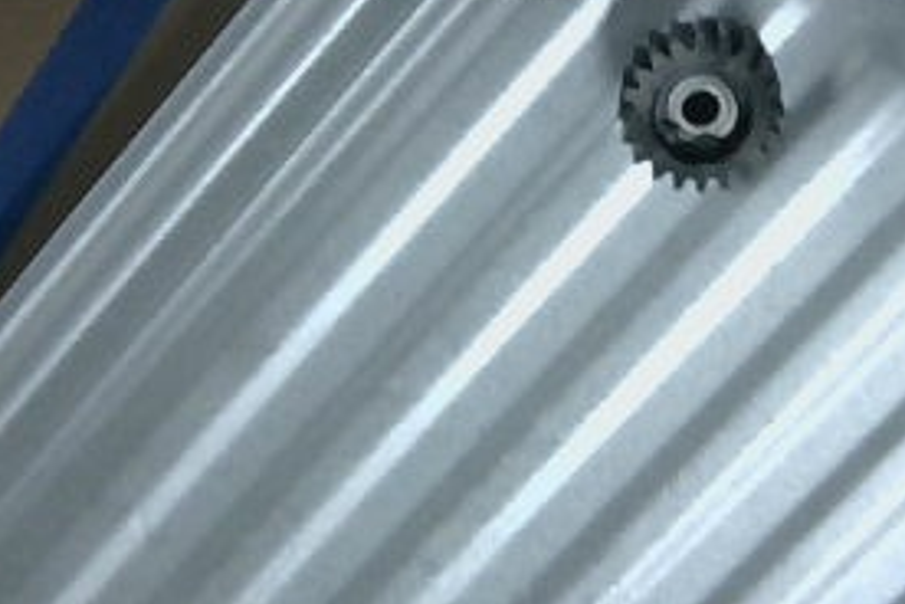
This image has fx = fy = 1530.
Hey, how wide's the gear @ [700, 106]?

2.1 cm

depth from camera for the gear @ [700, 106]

20.4 cm

